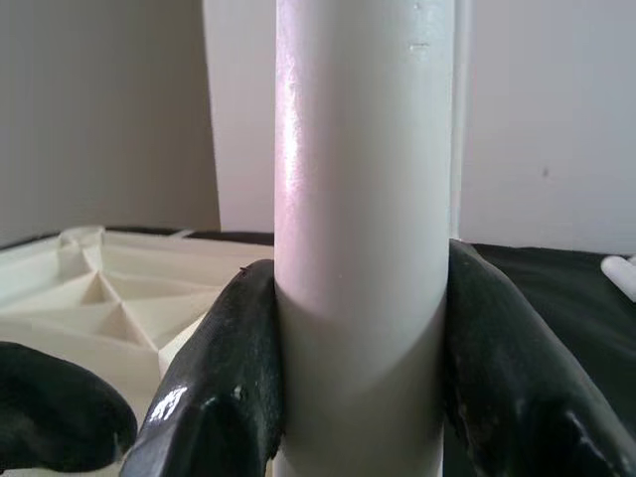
[INFO] the surface at <276, 152> camera depth: 0.08 m.
[INFO] dist the surface at <276, 152> to the surface at <389, 396>: 0.05 m.
[INFO] the surface at <389, 396> camera range: 0.07 m.
[INFO] the surface at <477, 294> depth estimate: 0.07 m.
